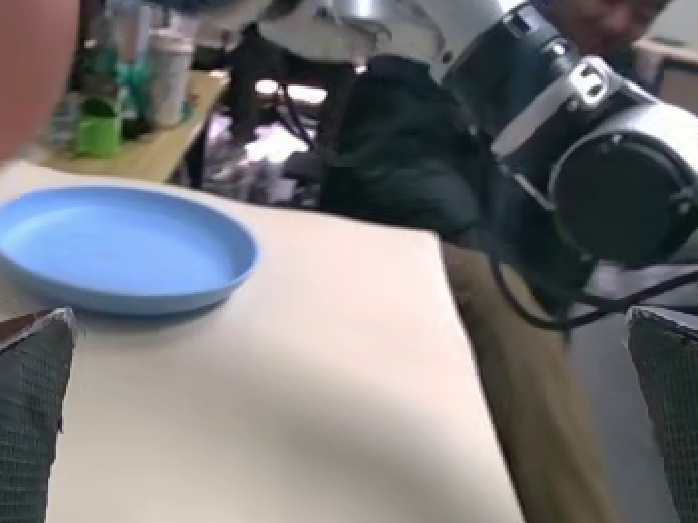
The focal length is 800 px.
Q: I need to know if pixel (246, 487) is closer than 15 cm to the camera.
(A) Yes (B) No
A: (B)
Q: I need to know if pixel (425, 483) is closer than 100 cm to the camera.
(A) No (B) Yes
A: (B)
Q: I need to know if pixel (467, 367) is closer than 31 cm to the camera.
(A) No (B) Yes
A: (A)
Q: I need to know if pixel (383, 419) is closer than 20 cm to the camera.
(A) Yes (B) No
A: (B)
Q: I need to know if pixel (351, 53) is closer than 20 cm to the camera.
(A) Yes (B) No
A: (B)
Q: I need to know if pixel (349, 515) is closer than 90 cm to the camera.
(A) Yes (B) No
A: (A)
